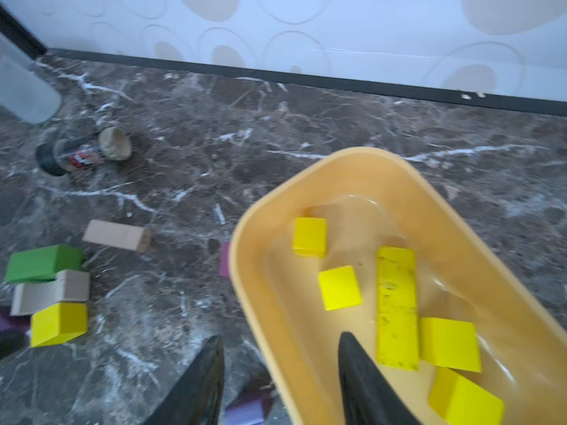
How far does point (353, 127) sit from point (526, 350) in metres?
0.23

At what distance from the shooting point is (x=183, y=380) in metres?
0.07

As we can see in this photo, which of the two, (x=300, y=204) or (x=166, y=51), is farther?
(x=166, y=51)

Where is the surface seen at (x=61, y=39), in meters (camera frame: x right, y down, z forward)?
(-0.426, -0.310, 0.447)

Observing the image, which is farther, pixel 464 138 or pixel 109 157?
pixel 109 157

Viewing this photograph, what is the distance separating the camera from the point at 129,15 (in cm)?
36.0

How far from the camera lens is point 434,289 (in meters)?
0.21

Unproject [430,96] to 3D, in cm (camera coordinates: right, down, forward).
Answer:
(18.1, -13.4, 29.6)

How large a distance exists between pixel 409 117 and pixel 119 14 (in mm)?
450

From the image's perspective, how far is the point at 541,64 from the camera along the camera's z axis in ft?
0.86

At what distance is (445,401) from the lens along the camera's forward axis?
168 millimetres

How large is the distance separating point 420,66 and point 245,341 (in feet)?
1.18

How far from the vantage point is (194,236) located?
0.27 meters

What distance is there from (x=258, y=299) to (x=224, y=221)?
0.11m

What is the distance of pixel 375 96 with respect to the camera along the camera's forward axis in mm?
297

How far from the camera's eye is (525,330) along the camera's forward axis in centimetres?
16.0

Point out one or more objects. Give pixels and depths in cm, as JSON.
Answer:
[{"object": "tub", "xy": [240, 265], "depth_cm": 18.9}]

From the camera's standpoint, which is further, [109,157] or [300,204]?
[109,157]
